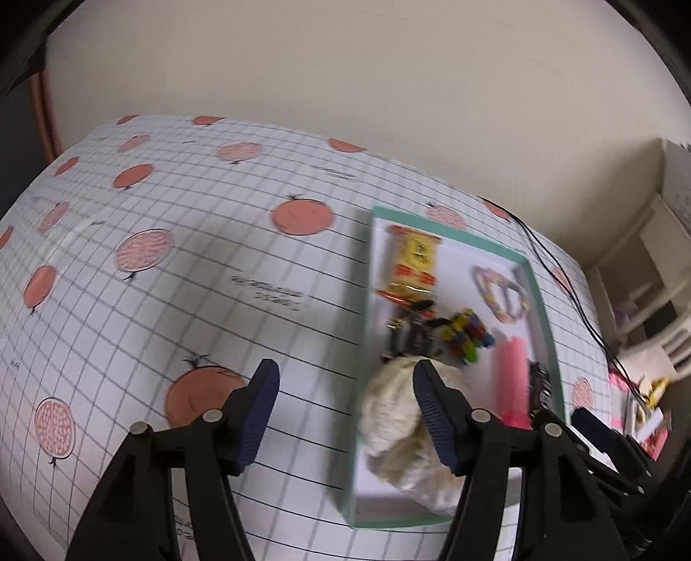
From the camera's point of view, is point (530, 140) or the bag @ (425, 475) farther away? Point (530, 140)
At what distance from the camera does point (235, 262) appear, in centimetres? Roughly 23.7 centimetres
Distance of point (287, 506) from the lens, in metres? Roughly 0.141 metres
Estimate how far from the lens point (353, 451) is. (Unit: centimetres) Roughly 15.6 centimetres
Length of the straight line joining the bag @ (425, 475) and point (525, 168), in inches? Roughly 20.5 inches
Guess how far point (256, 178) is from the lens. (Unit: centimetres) Roughly 31.0 centimetres
